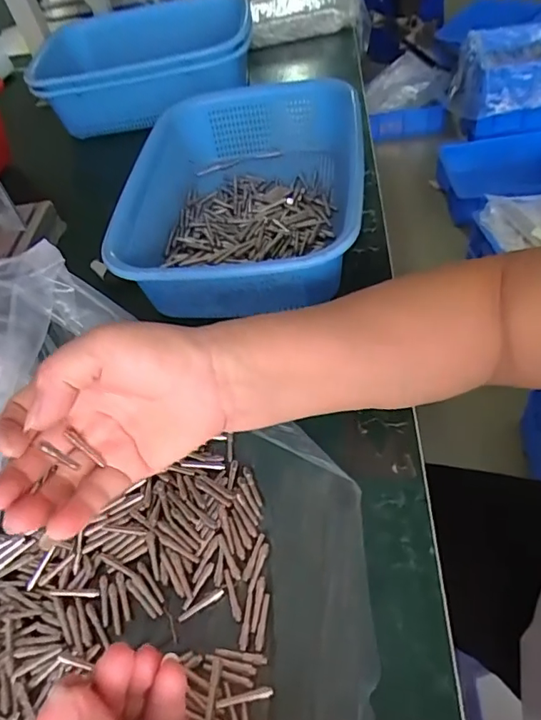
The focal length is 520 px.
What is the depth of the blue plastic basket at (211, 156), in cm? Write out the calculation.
Endpoints: (107, 226), (361, 224)
Real size ≈ 24.1 cm
Apparent size = √((361 - 107)² + (226 - 224)²) = 254 px
Distance from the camera = focal length × real size / apparent size = 520 × 24.1 / 254 = 49.3 cm
